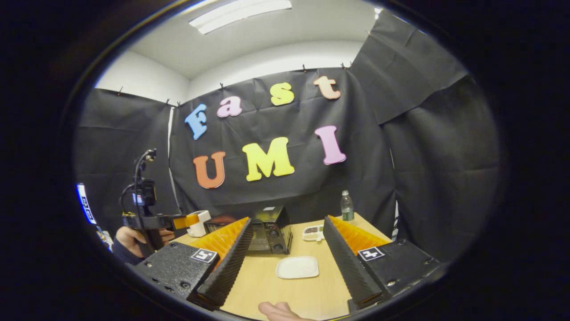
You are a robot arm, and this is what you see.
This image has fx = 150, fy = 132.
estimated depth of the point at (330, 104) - 39.5 in
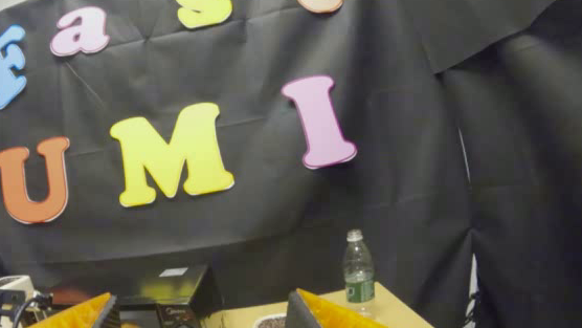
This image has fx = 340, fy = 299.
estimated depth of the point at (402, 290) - 37.1 in
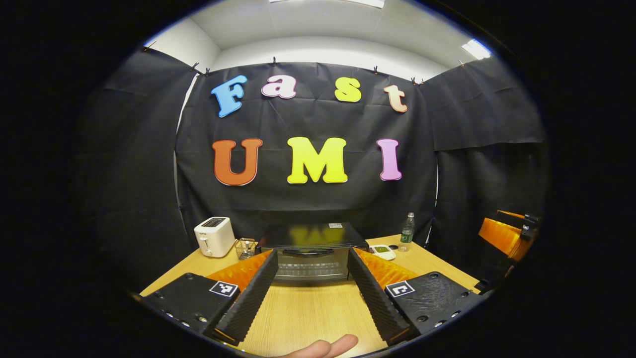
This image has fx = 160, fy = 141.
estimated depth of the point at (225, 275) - 3.2 in
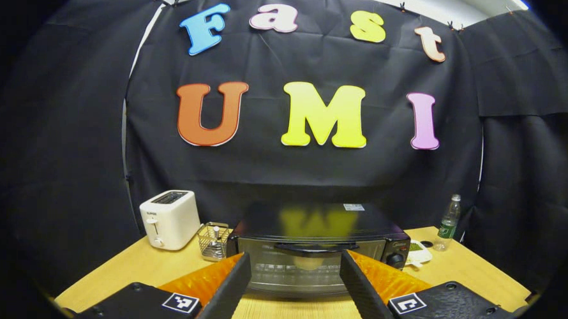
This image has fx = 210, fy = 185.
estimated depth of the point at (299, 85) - 28.5 in
